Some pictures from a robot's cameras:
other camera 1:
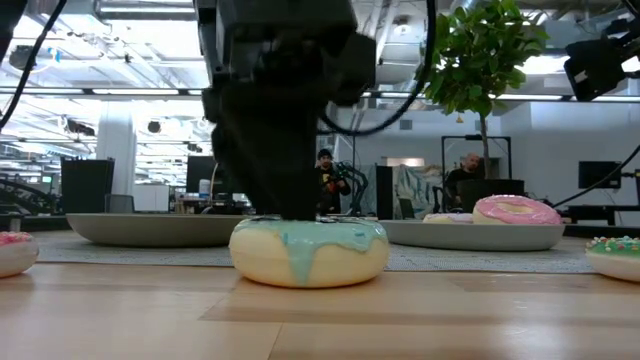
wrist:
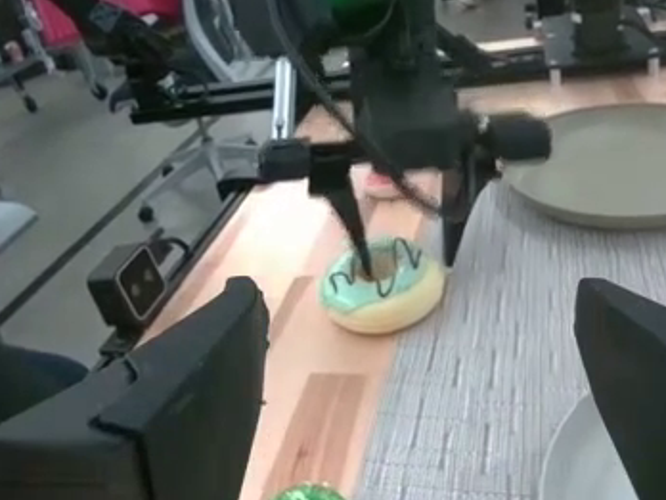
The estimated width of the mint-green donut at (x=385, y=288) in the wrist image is 7 cm.
